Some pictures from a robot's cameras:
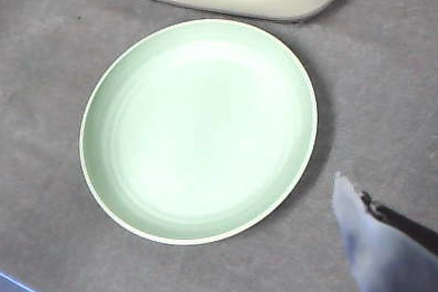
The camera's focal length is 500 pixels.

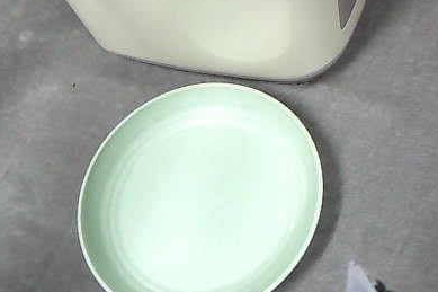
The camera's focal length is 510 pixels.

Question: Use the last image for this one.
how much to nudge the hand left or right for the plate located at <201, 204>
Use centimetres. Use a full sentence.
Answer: Lining my fingers up with the plate located at <201, 204> takes a sideways move of 1.8 cm right.

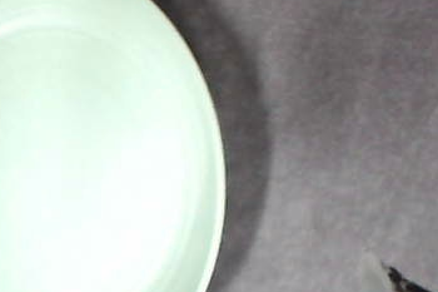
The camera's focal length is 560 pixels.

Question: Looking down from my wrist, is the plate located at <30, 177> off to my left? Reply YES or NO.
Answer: YES

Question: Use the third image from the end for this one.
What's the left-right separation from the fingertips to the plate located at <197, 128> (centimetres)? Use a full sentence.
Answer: The left/right displacement of the plate located at <197, 128> relative to the tool tip is 2.7 cm right.

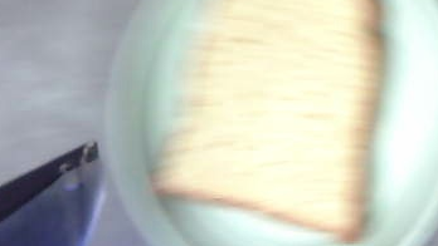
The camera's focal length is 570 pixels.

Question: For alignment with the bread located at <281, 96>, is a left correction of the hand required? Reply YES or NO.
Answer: YES

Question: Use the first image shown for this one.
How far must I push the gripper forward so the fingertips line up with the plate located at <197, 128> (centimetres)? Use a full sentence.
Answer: Ignoring sideways offset, the plate located at <197, 128> is ahead of the fingertips along the gripper's axis by 27.2 cm.

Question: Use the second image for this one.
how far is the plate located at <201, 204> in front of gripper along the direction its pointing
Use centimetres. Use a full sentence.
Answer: The along-axis distance from the fingertips to the plate located at <201, 204> works out to 26.0 cm.

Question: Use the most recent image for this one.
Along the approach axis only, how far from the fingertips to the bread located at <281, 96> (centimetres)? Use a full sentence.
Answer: The along-axis distance from the fingertips to the bread located at <281, 96> works out to 15.4 cm.

